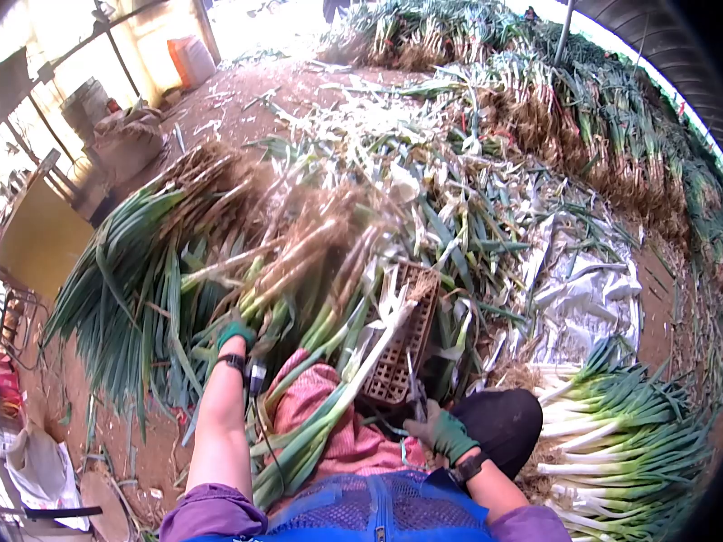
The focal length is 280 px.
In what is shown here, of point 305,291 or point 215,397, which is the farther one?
point 305,291

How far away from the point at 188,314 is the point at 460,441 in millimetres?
763

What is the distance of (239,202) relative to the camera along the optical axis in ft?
2.825

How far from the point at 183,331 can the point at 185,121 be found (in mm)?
1837

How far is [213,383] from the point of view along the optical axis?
1.251 ft

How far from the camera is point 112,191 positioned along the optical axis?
128.9 cm

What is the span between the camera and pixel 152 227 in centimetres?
64.9

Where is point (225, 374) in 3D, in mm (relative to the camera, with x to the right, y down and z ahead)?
(-226, 174, 402)

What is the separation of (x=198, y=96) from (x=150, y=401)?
2.374 meters

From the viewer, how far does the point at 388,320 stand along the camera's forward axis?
0.677 m

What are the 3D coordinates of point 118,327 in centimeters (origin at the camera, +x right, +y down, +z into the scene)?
(-73.1, 16.7, 58.7)

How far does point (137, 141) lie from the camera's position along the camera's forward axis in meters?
1.190

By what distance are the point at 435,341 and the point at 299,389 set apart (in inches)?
20.22

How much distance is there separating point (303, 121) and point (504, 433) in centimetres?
164.8

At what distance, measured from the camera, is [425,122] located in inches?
52.74

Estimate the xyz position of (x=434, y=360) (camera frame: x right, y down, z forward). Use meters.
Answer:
(0.233, 0.281, 0.826)

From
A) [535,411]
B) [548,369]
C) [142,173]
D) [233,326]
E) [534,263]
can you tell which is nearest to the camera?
[535,411]

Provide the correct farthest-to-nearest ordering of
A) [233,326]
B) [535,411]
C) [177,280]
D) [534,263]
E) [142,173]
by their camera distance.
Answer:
1. [142,173]
2. [534,263]
3. [177,280]
4. [233,326]
5. [535,411]

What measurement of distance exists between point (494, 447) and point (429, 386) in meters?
0.426

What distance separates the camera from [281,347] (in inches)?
25.09

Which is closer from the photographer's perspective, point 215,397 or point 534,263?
point 215,397

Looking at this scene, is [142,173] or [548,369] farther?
[142,173]

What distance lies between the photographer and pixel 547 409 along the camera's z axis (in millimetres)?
665
